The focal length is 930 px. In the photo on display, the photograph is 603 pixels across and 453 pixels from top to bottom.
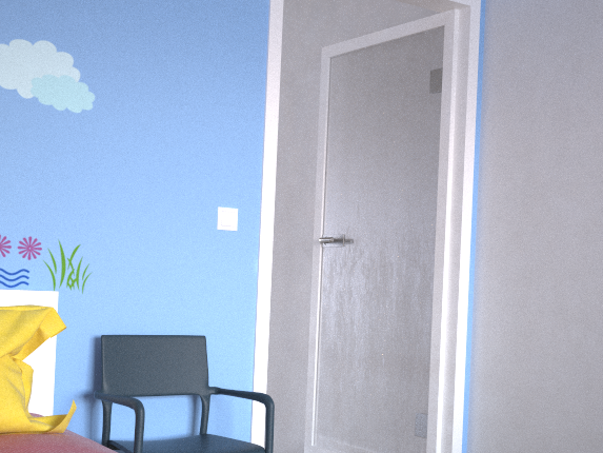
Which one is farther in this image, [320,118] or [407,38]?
[320,118]

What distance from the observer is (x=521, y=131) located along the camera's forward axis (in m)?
3.82

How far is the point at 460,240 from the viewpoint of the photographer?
3937 mm

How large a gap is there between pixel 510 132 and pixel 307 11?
1.82 metres

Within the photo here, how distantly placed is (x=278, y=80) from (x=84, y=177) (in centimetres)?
83

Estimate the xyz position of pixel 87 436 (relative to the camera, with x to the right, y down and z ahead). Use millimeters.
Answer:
(-704, 692, 3037)

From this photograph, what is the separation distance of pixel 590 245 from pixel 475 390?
84 centimetres

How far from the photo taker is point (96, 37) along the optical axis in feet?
10.2

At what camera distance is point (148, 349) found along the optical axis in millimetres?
3102

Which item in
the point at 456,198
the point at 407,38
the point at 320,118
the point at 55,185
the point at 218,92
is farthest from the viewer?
the point at 320,118

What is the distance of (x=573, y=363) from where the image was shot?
3.49 metres

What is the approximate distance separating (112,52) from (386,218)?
1.65m

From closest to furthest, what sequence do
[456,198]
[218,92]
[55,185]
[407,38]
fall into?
[55,185] < [218,92] < [456,198] < [407,38]

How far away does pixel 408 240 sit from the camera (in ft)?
13.7

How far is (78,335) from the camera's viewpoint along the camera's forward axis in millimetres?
3034

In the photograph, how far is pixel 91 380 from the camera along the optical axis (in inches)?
120

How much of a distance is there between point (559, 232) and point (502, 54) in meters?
0.83

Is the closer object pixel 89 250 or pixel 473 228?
pixel 89 250

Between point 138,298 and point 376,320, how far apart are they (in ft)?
4.85

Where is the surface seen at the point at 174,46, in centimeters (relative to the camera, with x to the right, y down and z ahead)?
(-44, -62, 326)

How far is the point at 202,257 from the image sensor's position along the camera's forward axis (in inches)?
129

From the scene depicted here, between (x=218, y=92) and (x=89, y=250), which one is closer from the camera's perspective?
(x=89, y=250)

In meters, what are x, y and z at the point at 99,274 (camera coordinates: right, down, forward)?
(-0.67, 0.16, 3.08)
